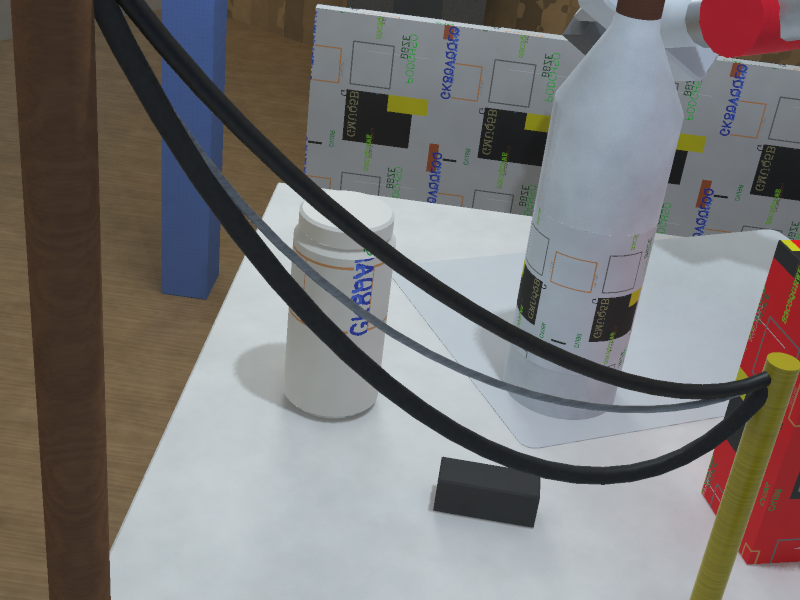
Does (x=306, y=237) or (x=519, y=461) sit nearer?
(x=519, y=461)

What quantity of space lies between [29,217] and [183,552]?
0.355m

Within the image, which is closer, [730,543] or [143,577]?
[730,543]

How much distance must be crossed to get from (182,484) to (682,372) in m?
0.421

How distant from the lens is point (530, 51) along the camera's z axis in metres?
1.346

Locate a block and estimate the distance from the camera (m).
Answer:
(487, 492), 0.717 m

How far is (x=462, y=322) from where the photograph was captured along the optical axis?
946 millimetres

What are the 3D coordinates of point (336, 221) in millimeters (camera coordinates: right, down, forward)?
(-23, -29, 409)

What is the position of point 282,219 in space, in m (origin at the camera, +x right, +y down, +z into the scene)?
(-0.114, -0.078, 1.081)

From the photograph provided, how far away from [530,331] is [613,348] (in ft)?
0.201

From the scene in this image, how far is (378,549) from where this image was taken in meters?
0.694

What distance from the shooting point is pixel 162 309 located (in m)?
2.400

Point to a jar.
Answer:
[359,280]

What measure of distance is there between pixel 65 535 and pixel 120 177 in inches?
103.47

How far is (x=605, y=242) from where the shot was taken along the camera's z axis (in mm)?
764

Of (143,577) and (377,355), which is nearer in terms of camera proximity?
(143,577)

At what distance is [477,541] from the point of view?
2.331 feet

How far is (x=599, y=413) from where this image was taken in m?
0.845

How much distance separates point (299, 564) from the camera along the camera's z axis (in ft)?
2.217
